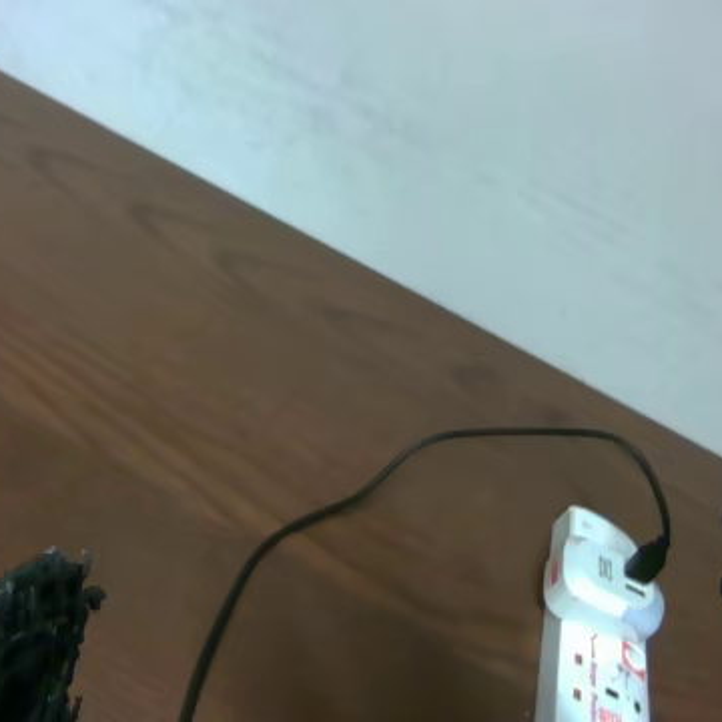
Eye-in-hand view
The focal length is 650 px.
Should the TCP slide left or right to align with the white adapter? Right
Report the distance the white adapter lies ahead of the fingertips along the gripper's heading. Roughly is fine. Spell it out. Twenty-two centimetres
From the gripper's perspective, how far above or below its aim is the white adapter? Roughly is fine. Spell it out. Down by twenty-three centimetres
